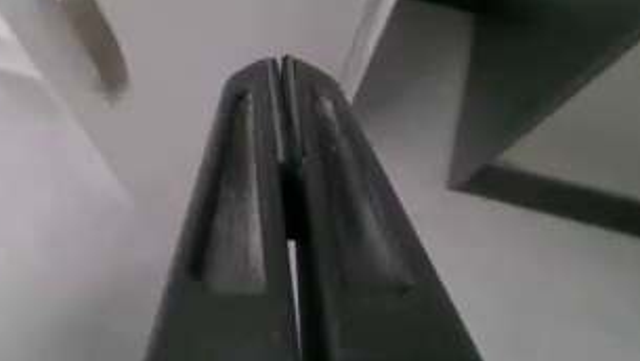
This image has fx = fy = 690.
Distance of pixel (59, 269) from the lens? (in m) Roughly 0.961 meters.
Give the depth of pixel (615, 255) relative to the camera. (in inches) Roughly 40.6 inches.
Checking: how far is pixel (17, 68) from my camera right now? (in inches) Roughly 38.7 inches.
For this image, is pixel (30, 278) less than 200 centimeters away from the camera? Yes.
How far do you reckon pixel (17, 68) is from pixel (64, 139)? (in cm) Roughly 13.6 centimeters.
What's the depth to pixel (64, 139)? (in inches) Roughly 38.4 inches.
